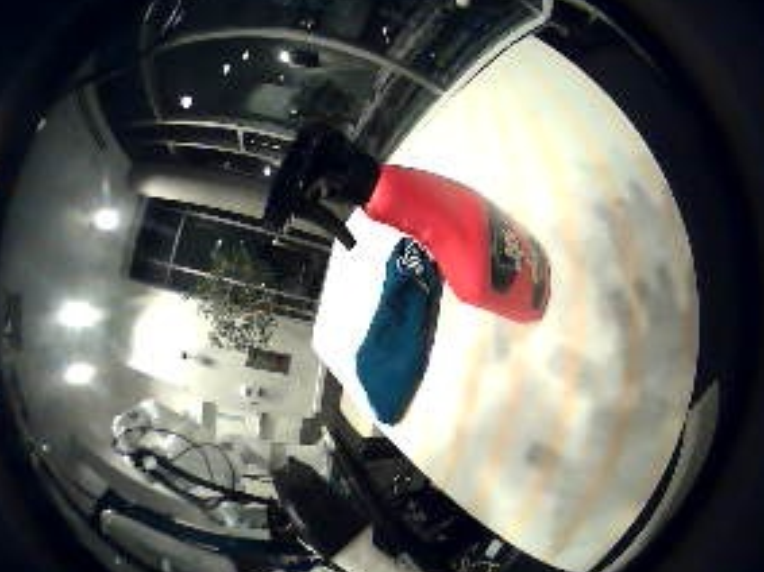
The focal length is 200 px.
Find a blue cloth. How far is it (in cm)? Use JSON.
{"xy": [398, 349], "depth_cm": 34.8}
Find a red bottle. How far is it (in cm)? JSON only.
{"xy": [468, 241], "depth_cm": 13.7}
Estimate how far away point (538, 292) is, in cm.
16.9
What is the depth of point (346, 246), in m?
0.121
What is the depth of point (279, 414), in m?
2.930
